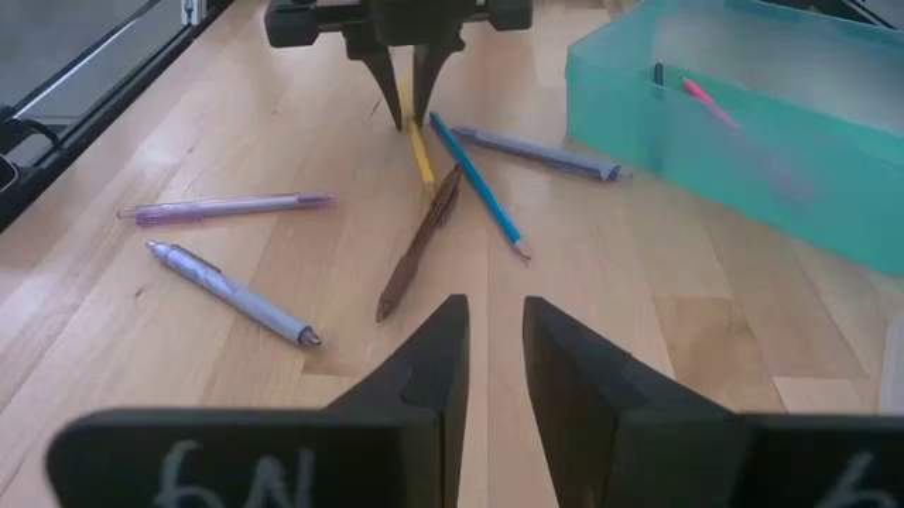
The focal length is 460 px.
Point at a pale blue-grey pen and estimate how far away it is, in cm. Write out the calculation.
Position in the image: (572, 162)
Edge pixels: (452, 130), (625, 177)
Span in pixels = √((625 - 452)² + (177 - 130)²) = 179 px
Physical span ≈ 13.8 cm
Distance = focal length × physical span / span in pixels = 460 × 13.8 / 179 = 35.5 cm
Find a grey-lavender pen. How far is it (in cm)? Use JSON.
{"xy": [177, 258], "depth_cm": 27.6}
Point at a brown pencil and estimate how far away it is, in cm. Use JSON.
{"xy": [447, 192], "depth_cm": 32.1}
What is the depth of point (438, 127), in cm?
37.7
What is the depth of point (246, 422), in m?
0.035
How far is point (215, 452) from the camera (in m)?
0.034
